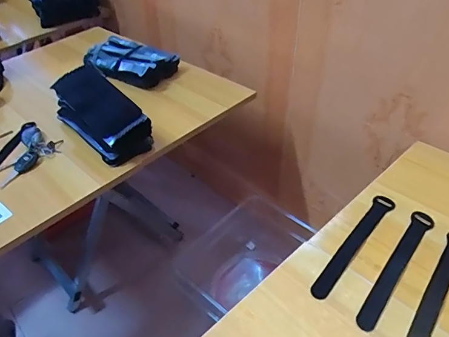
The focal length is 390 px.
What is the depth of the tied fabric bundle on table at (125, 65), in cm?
89.4
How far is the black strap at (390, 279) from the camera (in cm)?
46.1
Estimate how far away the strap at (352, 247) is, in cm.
49.3
